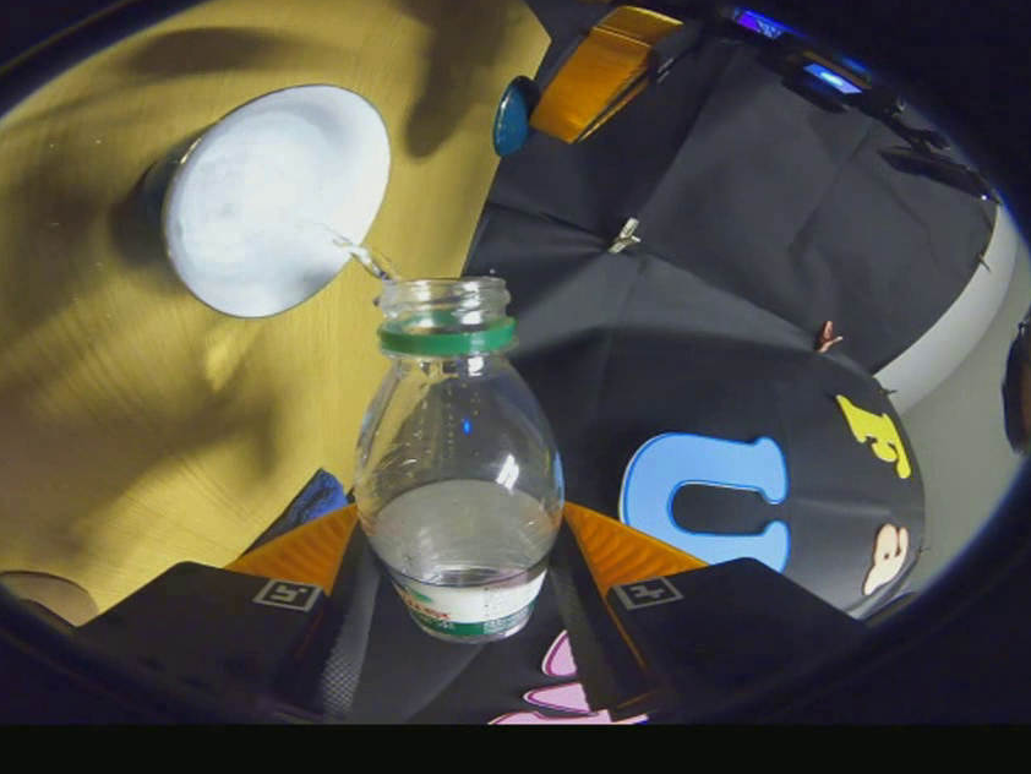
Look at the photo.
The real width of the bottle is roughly 54 mm.
